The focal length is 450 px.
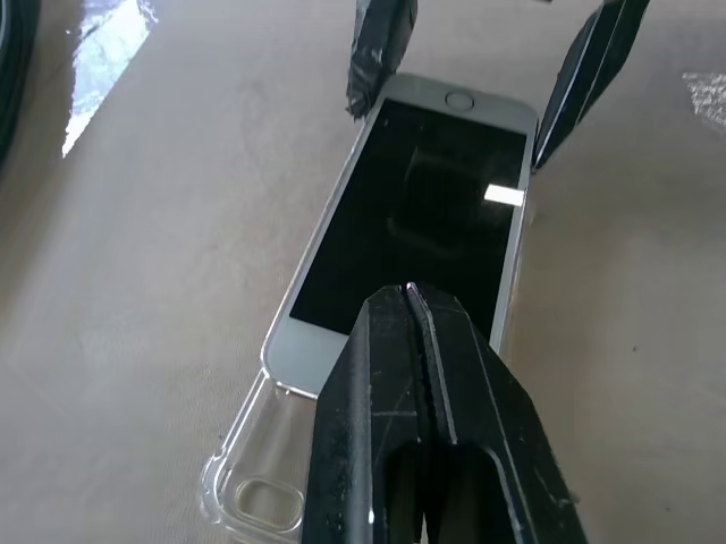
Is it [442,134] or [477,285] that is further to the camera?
[442,134]

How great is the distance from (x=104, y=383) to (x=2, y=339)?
0.036 m

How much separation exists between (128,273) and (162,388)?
1.67 inches

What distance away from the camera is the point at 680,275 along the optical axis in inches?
5.00

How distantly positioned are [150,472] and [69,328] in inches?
2.02

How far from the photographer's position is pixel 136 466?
10.3 centimetres

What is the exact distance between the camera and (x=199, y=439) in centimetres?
10.6

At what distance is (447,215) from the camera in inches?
4.93

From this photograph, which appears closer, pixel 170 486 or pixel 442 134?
pixel 170 486

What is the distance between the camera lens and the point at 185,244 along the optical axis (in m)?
0.143

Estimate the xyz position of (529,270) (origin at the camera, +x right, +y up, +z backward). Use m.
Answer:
(0.048, 0.001, -0.130)

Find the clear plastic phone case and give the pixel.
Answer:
(244, 492)

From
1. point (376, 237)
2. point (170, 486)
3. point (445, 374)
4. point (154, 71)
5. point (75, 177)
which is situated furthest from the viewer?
point (154, 71)

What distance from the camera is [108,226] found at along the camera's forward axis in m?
0.148

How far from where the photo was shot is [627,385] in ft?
0.354

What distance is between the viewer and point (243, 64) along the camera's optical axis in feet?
0.668

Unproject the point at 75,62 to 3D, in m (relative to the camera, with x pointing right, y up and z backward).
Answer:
(-0.137, 0.101, -0.211)
